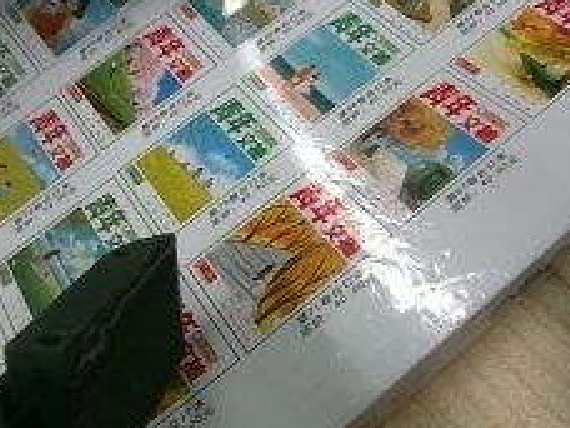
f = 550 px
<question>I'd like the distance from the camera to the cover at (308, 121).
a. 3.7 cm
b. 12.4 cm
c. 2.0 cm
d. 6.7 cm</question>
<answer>b</answer>
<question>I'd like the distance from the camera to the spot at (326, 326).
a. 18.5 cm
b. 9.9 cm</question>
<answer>b</answer>
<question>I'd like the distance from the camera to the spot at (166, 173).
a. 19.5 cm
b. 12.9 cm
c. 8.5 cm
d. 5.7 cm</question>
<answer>b</answer>
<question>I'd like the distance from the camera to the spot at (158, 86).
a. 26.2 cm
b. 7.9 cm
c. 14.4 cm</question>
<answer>c</answer>
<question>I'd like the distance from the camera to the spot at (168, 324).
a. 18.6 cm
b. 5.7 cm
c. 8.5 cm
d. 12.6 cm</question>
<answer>c</answer>
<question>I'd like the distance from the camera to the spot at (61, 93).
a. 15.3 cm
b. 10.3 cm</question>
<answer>a</answer>
